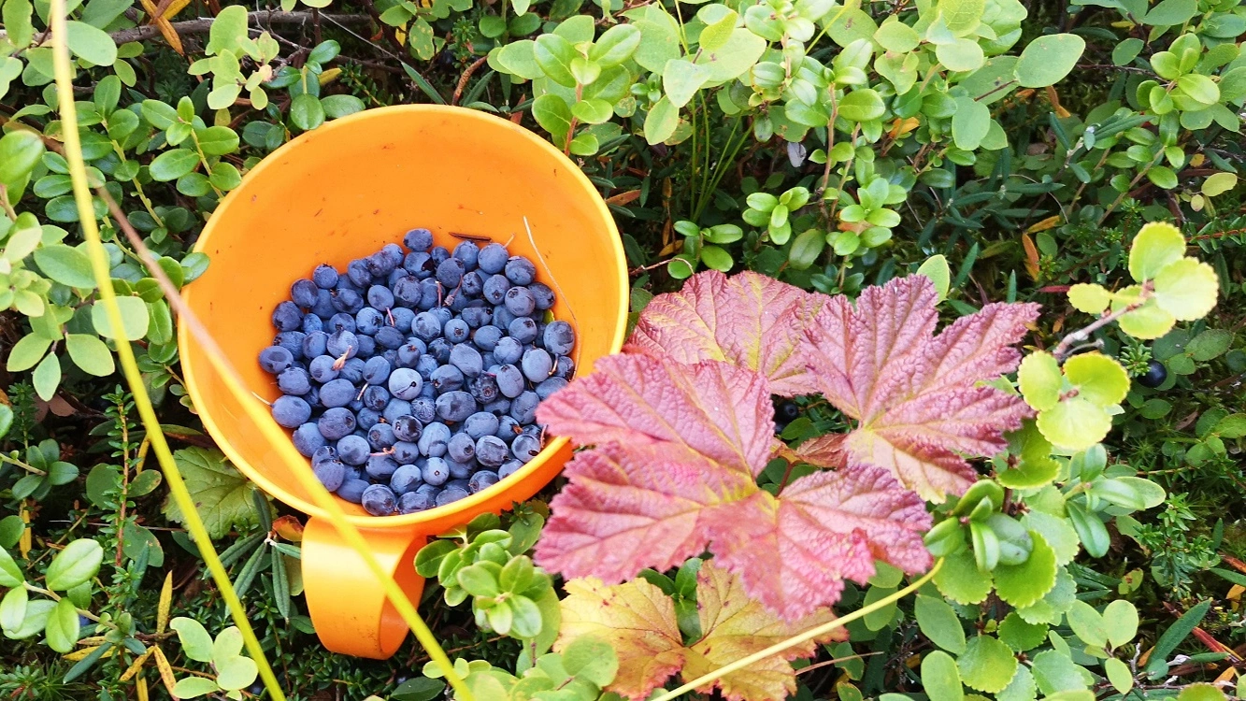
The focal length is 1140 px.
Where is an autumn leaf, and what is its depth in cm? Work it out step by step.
Position in the image: (711, 490)
Edges: (539, 419), (928, 561)
Apparent span = sqrt((928 - 539)^2 + (561 - 419)^2) = 414 px
True span ≈ 8.1 cm
Distance = focal length * true span / apparent span = 1140 * 8.1 / 414 = 22.3 cm
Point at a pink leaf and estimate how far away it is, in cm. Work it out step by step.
Position in the image: (920, 382)
Edges: (827, 303), (999, 450)
Apparent span = sqrt((999 - 827)^2 + (450 - 303)^2) = 226 px
True span ≈ 4.7 cm
Distance = focal length * true span / apparent span = 1140 * 4.7 / 226 = 23.7 cm
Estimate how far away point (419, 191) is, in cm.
33.9
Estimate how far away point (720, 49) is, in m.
0.266
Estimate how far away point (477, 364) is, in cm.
32.3
